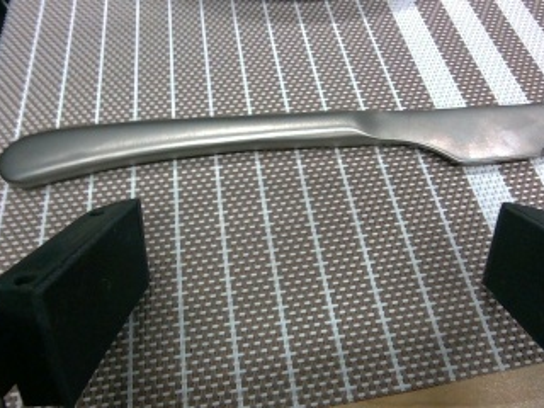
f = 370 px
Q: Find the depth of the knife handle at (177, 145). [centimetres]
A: around 11.3 centimetres
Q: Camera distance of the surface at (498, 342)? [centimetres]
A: around 9.1 centimetres
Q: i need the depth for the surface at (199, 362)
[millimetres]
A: around 90 millimetres
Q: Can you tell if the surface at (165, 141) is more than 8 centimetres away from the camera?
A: yes
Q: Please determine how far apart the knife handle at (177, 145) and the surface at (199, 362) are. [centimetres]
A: around 6.2 centimetres
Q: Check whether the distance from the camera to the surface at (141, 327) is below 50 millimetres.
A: no
